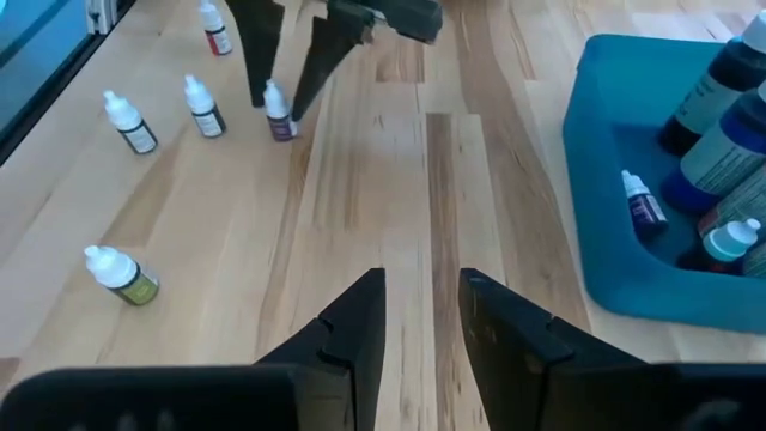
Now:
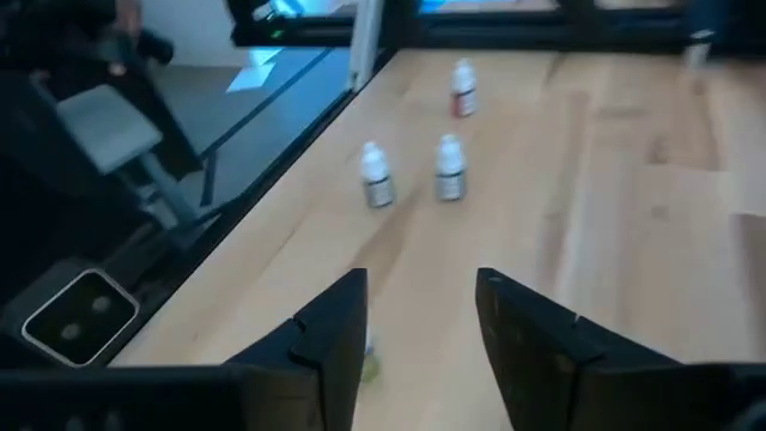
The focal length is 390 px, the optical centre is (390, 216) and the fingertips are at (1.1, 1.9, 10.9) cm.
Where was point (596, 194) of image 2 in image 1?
[335, 113]
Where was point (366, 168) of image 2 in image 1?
[114, 117]
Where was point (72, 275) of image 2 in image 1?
out of view
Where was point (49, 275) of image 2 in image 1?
out of view
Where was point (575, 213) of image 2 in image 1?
[318, 131]
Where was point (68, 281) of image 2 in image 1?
out of view
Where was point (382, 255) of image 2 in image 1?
[152, 197]
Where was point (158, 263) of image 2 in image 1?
out of view
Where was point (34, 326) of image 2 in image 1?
out of view
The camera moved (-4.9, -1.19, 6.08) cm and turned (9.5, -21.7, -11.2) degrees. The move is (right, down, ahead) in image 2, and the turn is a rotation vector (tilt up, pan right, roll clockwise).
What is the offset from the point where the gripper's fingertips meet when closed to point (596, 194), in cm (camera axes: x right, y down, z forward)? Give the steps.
In image 1: (335, 113)
Lens distortion: small
Corrected for the turn = (335, 113) rotated by (-9.5, 21.7, 11.2) degrees = (499, 184)
Disparity in x = 499 - 596 = -97 px
Pixels from centre = 499 - 390 = 109 px
Depth = (focal length * move right - pixels from centre * move ahead) / disparity = (390 * (-4.9) - 109 * 6.08) / (-97) = (-1911 - 662.72) / (-97) = -2573.72 / (-97) = 26.5 cm
Right of the camera = (x - centre x) * depth / focal length = (596 - 390) * 26.5 / 390 = 14.0 cm
Down from the camera = (y - centre y) * depth / focal length = (194 - 216) * 26.5 / 390 = -1.5 cm
Offset = (right, down, depth) - fingertips = (14.0, -1.5, 26.5) - (1.1, 1.9, 10.9) = (12.9, -3.4, 15.6) cm
Would the fingertips close on that exact spot? no
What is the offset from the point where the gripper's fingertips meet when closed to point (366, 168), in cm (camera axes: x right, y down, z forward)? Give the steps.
In image 1: (114, 117)
Lens distortion: small
Corrected for the turn = (114, 117) rotated by (-9.5, 21.7, 11.2) degrees = (313, 164)
Disparity in x = 313 - 366 = -53 px
Pixels from centre = 313 - 390 = -77 px
Depth = (focal length * move right - pixels from centre * move ahead) / disparity = (390 * (-4.9) - (-77) * 6.08) / (-53) = (-1911 - (-468.16)) / (-53) = -1442.84 / (-53) = 27.2 cm
Right of the camera = (x - centre x) * depth / focal length = (366 - 390) * 27.2 / 390 = -1.7 cm
Down from the camera = (y - centre y) * depth / focal length = (168 - 216) * 27.2 / 390 = -3.3 cm
Offset = (right, down, depth) - fingertips = (-1.7, -3.3, 27.2) - (1.1, 1.9, 10.9) = (-2.8, -5.2, 16.3) cm
Would the fingertips close on that exact spot? no
